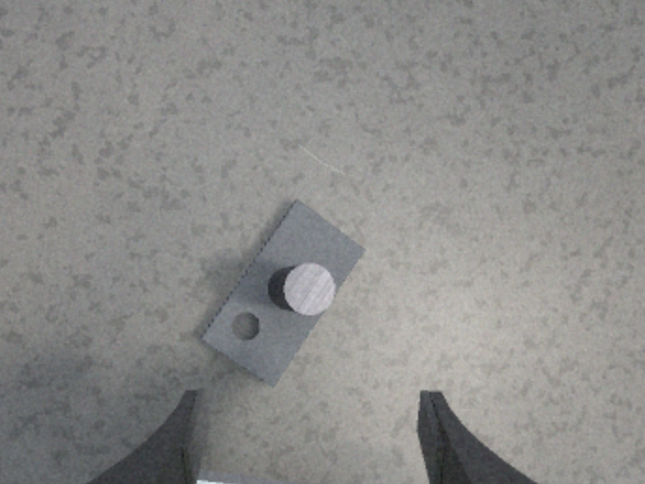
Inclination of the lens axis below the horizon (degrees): 76
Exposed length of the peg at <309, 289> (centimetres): 4
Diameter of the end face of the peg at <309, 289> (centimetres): 2
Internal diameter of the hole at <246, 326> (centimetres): 1
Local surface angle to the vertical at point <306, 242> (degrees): 90
